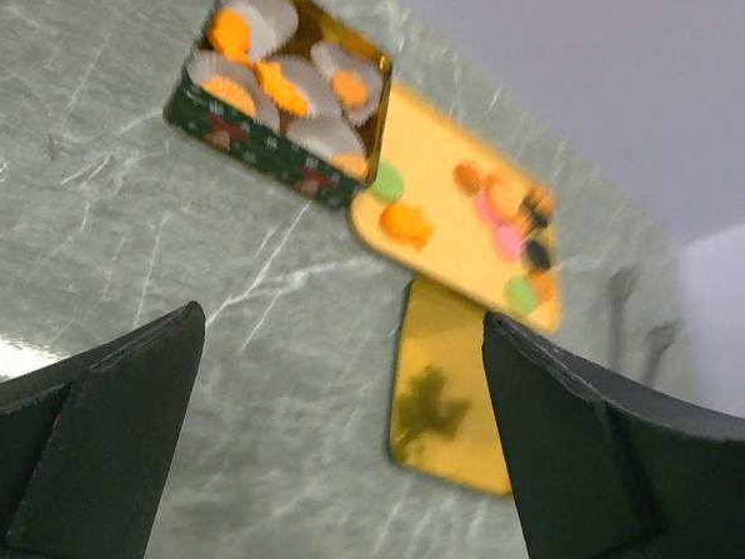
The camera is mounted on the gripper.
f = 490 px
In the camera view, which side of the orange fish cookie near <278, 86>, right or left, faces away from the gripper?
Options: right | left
left
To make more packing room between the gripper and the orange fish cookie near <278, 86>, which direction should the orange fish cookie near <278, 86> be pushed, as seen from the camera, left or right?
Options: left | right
left
